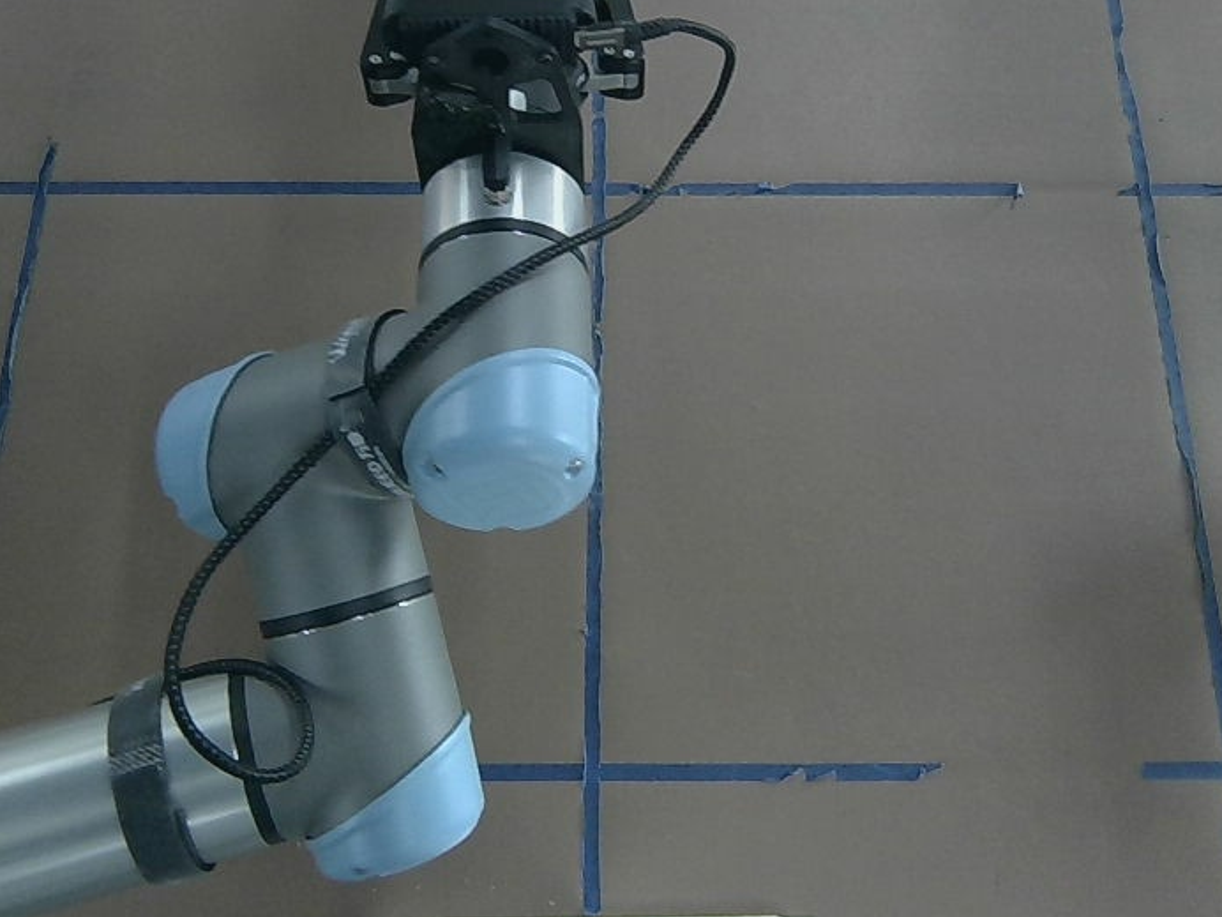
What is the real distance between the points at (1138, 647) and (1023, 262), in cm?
27.2
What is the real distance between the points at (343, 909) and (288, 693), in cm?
29.9
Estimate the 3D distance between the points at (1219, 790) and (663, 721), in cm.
34.3
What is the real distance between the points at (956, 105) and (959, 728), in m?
0.448
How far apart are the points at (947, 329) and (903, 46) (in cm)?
23.0
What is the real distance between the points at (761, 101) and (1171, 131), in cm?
30.4
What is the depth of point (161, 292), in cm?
86.4
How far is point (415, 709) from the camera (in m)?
0.511
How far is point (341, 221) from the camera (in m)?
0.889
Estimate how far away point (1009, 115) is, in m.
0.924
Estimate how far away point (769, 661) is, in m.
0.783
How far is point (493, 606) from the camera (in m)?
0.791
